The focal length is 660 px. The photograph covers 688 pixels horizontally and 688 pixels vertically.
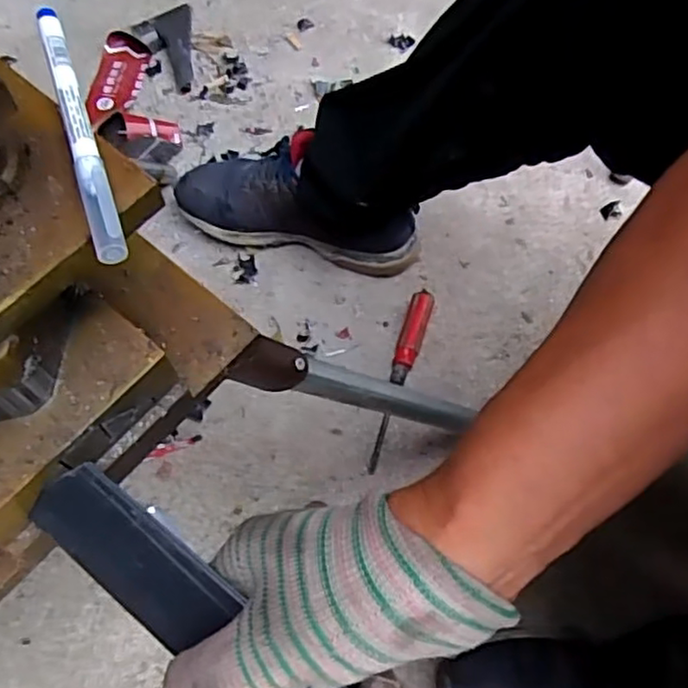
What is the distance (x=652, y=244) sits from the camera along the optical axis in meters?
0.254

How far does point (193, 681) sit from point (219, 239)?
58.6 centimetres

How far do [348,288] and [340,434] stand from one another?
17.3cm

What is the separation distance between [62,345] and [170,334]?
7.9 centimetres

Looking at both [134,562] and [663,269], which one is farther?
[134,562]

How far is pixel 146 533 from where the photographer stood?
0.887ft

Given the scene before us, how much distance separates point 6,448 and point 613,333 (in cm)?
25.2

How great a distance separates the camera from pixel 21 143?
269 mm

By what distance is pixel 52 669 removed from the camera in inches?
22.97

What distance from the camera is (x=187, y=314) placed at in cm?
37.6

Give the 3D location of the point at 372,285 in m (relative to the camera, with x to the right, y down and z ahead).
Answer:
(0.033, -0.067, 0.753)

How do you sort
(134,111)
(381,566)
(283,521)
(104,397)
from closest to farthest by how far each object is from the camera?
(381,566) → (283,521) → (104,397) → (134,111)

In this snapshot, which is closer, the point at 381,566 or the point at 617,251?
the point at 381,566

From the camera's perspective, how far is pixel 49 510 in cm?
28.6

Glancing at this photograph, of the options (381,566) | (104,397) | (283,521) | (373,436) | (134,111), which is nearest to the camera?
(381,566)

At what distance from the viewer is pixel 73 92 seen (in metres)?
0.271

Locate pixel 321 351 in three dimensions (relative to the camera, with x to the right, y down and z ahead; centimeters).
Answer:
(-2.4, 0.8, 71.7)

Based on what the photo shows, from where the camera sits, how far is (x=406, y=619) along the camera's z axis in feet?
0.730

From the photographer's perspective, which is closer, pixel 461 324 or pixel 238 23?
pixel 461 324

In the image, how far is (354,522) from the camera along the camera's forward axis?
0.245 metres

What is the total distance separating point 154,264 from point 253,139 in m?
0.509

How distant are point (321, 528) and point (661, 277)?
155 millimetres

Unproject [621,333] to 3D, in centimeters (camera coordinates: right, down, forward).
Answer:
(10.0, -0.4, 24.2)
